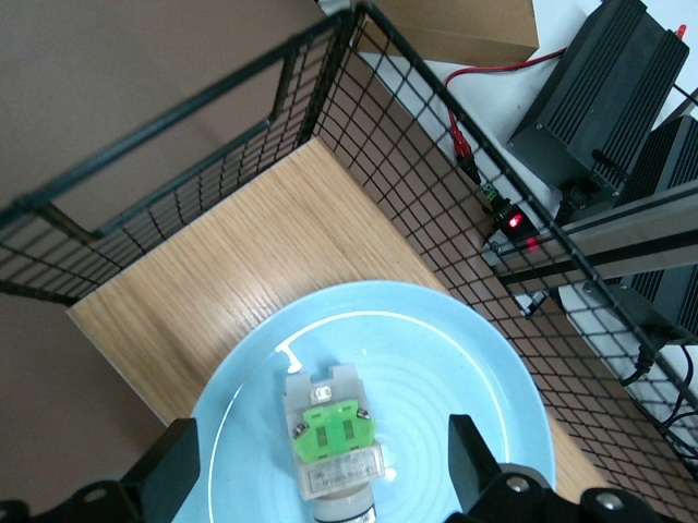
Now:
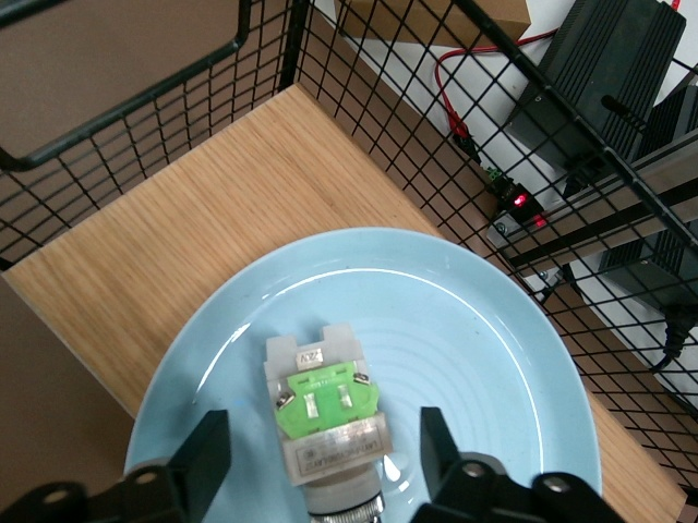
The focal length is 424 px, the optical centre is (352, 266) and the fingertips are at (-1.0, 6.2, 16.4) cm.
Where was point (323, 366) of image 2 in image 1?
[332, 402]
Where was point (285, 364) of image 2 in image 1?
[301, 399]
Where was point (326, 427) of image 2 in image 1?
[332, 454]
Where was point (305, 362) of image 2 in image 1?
[317, 397]
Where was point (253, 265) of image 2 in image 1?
[277, 313]
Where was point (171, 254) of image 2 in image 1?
[205, 295]
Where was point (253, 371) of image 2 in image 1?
[273, 399]
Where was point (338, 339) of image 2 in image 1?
[345, 378]
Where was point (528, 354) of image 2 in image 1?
[503, 388]
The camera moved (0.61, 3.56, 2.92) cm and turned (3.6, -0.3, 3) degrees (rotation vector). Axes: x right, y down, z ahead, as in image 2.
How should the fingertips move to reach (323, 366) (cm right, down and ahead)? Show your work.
Match in image 1: (332, 402)
Lens distortion: small
With the camera's turn undone = (332, 402) rotated by (-3.6, 0.3, -3) degrees = (342, 433)
Shift in y = 433 - 366 = 67 px
Pixels from centre = 433 - 266 = 167 px
Depth = (focal length * move down - pixels from centre * move ahead) / shift = (424 * 3.56 - 167 * 2.92) / 67 = (1509.44 - 487.64) / 67 = 1021.8 / 67 = 15.3 cm
Right of the camera = (x - centre x) * depth / focal length = (323 - 352) * 15.3 / 424 = -1.0 cm
Down from the camera = (y - centre y) * depth / focal length = (366 - 266) * 15.3 / 424 = 3.6 cm
From the fingertips = (right, down, depth) - fingertips = (-1.0, 3.6, 15.3) - (-1.0, 6.2, 16.4) = (0.0, -2.6, -1.1) cm
Between the fingers? no
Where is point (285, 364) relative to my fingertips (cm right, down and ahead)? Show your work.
Match in image 1: (301, 399)
Lens distortion: small
With the camera's turn undone = (301, 399) rotated by (-3.6, 0.3, -3) degrees = (310, 431)
Shift in y = 431 - 364 = 67 px
Pixels from centre = 431 - 266 = 165 px
Depth = (focal length * move down - pixels from centre * move ahead) / shift = (424 * 3.56 - 165 * 2.92) / 67 = (1509.44 - 481.8) / 67 = 1027.64 / 67 = 15.3 cm
Right of the camera = (x - centre x) * depth / focal length = (285 - 352) * 15.3 / 424 = -2.4 cm
Down from the camera = (y - centre y) * depth / focal length = (364 - 266) * 15.3 / 424 = 3.5 cm
From the fingertips = (right, down, depth) - fingertips = (-2.4, 3.5, 15.3) - (-1.0, 6.2, 16.4) = (-1.4, -2.7, -1.1) cm
Between the fingers? no
